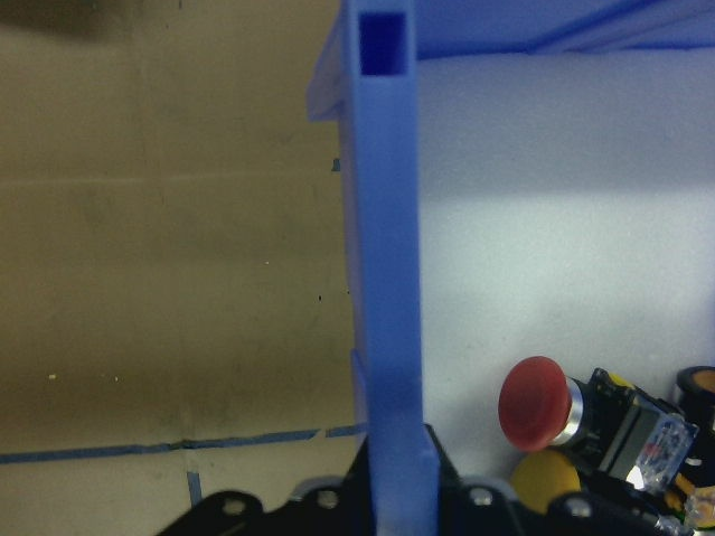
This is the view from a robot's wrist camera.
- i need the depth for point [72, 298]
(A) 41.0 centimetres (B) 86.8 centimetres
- (A)
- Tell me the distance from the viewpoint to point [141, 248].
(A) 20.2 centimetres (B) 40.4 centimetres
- (B)
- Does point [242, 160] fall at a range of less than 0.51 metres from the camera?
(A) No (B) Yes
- (B)
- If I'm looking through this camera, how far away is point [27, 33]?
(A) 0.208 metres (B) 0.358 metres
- (B)
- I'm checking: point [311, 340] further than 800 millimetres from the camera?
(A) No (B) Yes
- (A)
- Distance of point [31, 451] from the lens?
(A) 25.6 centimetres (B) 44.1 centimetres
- (B)
